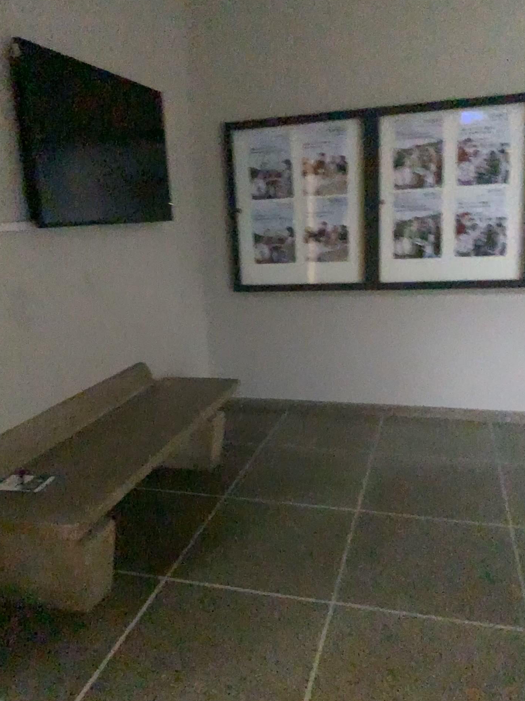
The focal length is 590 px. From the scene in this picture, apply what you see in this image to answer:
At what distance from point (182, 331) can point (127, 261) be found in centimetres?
83

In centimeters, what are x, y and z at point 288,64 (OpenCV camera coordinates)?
(17, -184, 377)

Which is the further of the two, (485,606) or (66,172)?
(66,172)

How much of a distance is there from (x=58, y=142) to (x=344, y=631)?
222 centimetres

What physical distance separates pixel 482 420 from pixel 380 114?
2070mm

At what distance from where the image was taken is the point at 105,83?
111 inches

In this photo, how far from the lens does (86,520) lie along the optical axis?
2018mm

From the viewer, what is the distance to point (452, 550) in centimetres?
247

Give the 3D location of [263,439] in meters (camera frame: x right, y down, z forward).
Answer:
(0.01, 0.56, 3.75)

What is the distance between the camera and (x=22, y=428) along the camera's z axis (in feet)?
8.02

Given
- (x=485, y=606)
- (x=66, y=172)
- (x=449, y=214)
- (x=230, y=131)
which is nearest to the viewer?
(x=485, y=606)

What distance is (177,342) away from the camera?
390 centimetres

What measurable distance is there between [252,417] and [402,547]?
5.91 feet

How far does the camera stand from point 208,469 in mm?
3321

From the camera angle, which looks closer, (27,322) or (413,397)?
(27,322)

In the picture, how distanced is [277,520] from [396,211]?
2115mm

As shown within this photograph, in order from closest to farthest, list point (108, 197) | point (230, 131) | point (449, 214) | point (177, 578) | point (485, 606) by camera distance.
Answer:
1. point (485, 606)
2. point (177, 578)
3. point (108, 197)
4. point (449, 214)
5. point (230, 131)

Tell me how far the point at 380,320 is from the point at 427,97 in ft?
4.63

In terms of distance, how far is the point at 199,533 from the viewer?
268 centimetres

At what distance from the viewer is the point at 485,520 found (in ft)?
8.83

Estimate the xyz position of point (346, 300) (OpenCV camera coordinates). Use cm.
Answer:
(58, -34, 403)

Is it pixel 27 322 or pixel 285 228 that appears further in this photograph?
pixel 285 228

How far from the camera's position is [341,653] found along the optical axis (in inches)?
76.3
